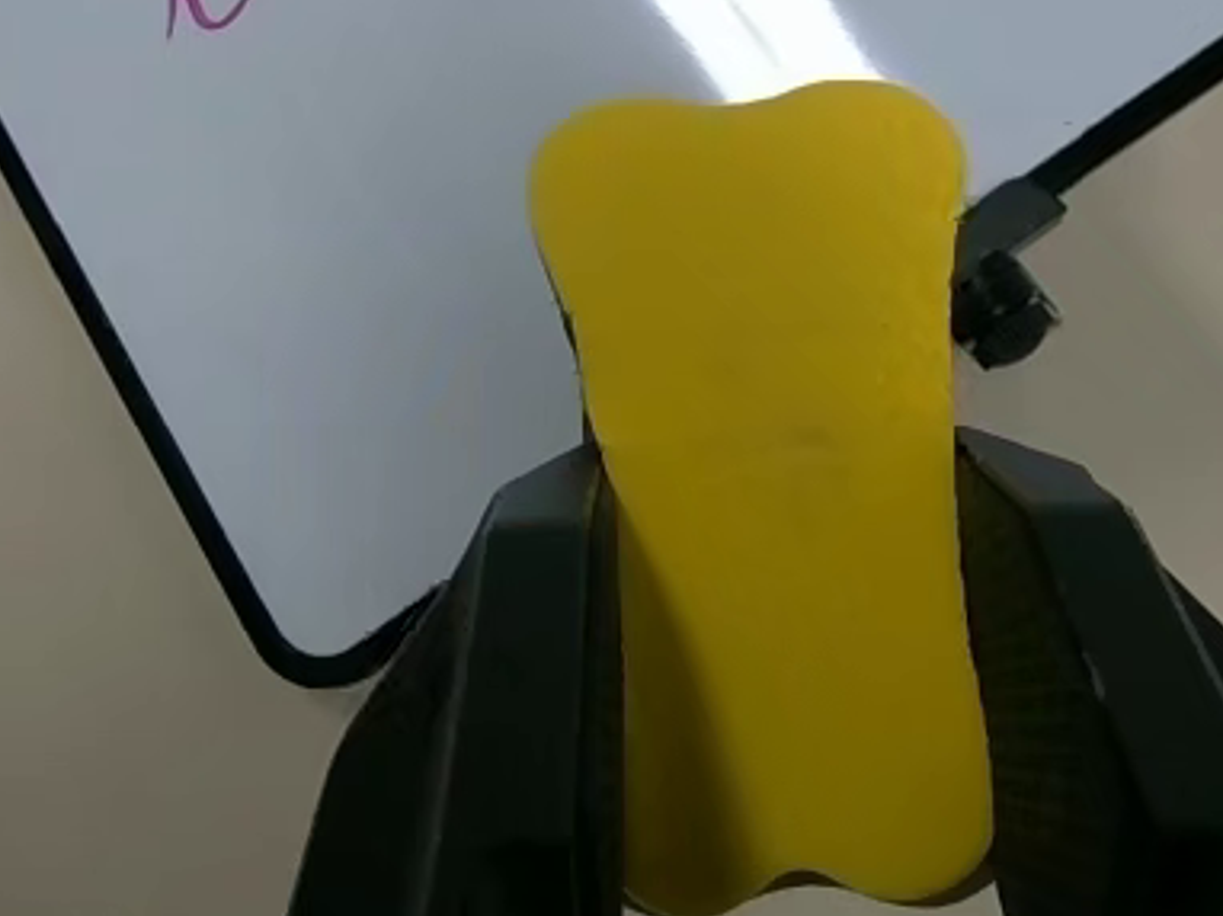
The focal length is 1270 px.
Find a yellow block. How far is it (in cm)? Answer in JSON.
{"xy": [773, 504], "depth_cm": 9.1}
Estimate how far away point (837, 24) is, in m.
0.196
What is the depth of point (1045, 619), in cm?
7.6
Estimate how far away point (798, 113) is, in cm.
9.9
